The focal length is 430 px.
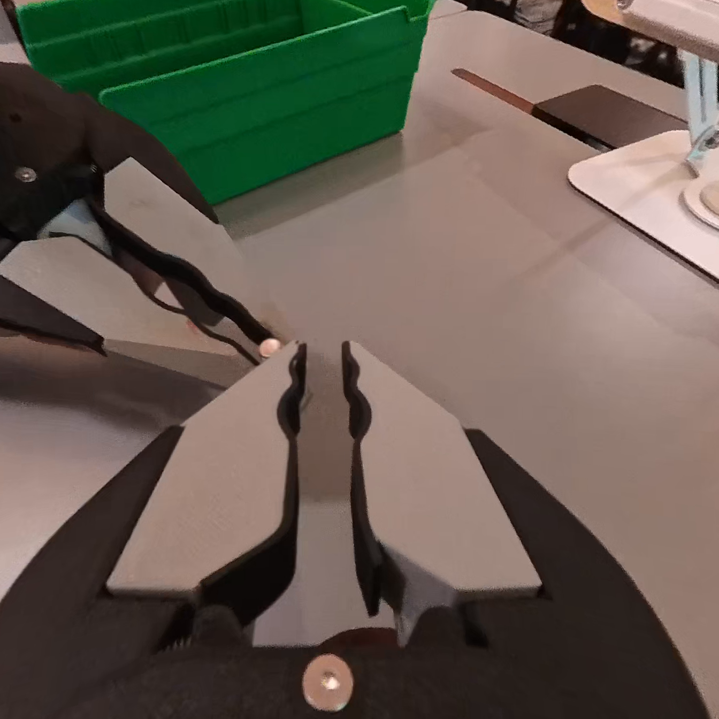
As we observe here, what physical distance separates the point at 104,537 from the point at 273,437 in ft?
0.118

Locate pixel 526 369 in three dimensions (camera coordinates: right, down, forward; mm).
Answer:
(99, 8, 270)

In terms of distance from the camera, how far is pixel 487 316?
0.297 m

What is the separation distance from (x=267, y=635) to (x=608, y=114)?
0.560 m

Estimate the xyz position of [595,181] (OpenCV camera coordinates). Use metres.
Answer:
(0.197, -0.148, 0.395)

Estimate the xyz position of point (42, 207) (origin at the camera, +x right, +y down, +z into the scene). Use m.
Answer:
(-0.113, -0.053, 0.148)

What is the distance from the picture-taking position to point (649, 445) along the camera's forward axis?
240 millimetres

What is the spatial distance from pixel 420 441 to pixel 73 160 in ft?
0.514

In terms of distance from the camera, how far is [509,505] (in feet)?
0.255

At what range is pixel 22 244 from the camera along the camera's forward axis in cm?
13.7

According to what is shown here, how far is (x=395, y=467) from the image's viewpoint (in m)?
0.084

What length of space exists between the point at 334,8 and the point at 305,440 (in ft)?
1.488

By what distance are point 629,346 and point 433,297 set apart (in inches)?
4.88

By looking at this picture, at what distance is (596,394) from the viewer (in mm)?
261

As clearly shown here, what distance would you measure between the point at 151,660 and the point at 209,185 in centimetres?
36.1

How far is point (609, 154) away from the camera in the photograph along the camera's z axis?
0.423 m

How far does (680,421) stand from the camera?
251 millimetres

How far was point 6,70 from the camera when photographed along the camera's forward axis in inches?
5.97
